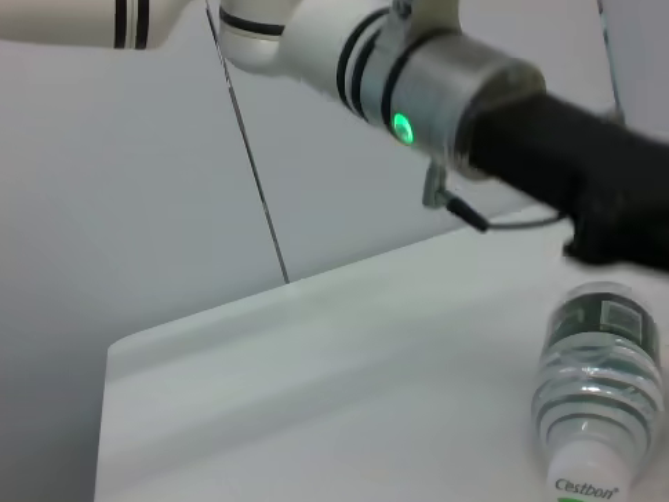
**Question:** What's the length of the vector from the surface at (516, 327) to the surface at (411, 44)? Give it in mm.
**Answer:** about 262 mm

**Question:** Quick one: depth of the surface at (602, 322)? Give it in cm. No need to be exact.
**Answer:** about 43 cm

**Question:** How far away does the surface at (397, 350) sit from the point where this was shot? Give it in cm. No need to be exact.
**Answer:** about 62 cm

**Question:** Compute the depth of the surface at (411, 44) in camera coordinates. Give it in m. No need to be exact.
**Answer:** about 0.42 m

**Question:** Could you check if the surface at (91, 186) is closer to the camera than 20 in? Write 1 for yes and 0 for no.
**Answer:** 0

